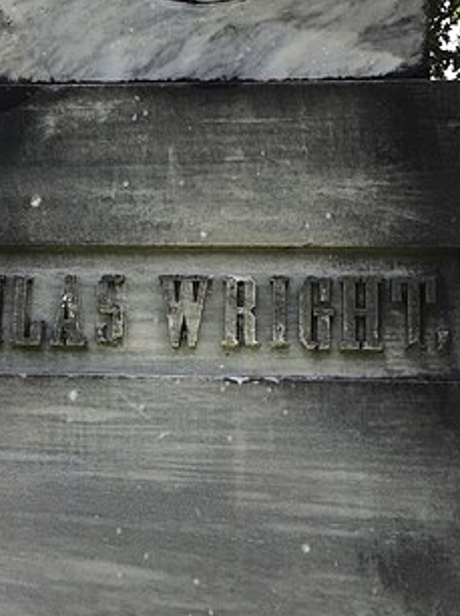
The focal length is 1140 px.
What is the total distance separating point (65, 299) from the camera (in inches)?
122

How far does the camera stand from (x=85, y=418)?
2987 millimetres

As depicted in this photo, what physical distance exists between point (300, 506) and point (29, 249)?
1017 millimetres

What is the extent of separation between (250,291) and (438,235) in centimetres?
53

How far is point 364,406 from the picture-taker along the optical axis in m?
2.93

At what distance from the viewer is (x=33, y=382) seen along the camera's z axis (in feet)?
9.92

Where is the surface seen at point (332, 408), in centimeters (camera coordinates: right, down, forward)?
(26, 25, 293)

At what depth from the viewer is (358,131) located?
10.2 feet

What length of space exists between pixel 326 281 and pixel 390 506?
2.00 feet

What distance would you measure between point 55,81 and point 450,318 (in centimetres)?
134

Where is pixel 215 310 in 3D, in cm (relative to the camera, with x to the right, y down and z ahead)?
(-4, 0, 306)

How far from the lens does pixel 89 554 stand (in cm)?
291

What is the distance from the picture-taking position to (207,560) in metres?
2.87

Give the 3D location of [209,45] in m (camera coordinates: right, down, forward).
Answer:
(-0.06, -0.78, 3.33)

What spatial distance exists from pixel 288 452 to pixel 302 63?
3.75 feet

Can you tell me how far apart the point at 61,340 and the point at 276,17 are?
115 cm

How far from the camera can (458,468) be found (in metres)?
2.87

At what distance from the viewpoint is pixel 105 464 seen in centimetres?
295
